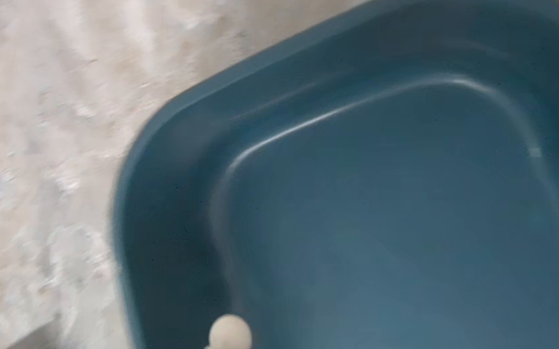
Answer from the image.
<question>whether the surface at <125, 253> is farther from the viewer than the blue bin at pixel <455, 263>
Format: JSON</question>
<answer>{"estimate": false}</answer>
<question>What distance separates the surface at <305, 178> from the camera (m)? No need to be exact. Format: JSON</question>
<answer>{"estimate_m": 0.21}</answer>
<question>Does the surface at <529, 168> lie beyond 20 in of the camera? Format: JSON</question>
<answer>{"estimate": false}</answer>
